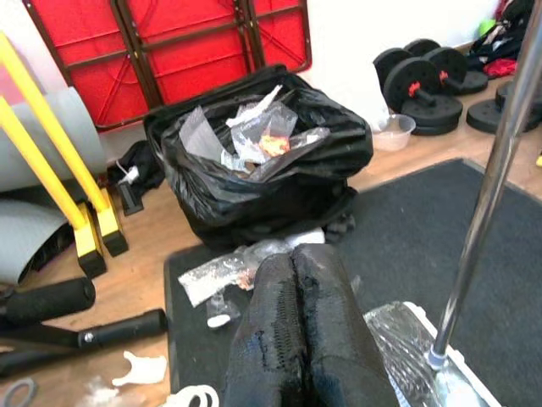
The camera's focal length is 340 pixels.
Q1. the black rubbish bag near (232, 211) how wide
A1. The black rubbish bag near (232, 211): about 0.482 metres.

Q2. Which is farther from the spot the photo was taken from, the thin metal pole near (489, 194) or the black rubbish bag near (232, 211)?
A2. I think the black rubbish bag.

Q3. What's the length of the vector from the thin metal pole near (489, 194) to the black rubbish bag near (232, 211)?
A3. They're about 0.471 metres apart.

